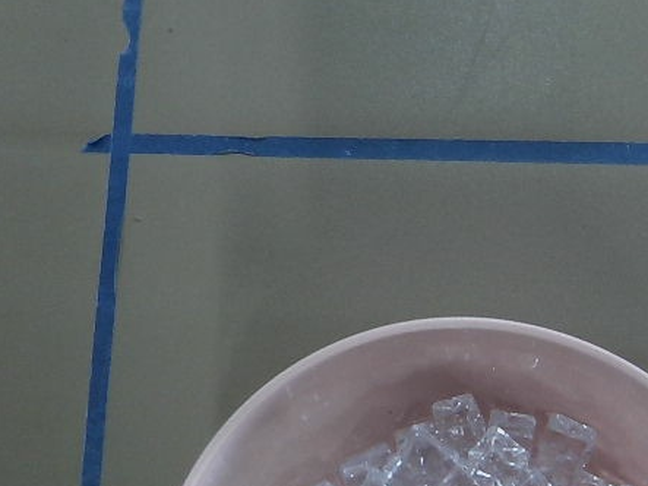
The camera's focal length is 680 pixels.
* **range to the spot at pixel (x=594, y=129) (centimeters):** 31.0
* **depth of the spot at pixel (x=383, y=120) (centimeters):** 32.8
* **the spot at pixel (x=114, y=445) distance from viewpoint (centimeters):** 32.9
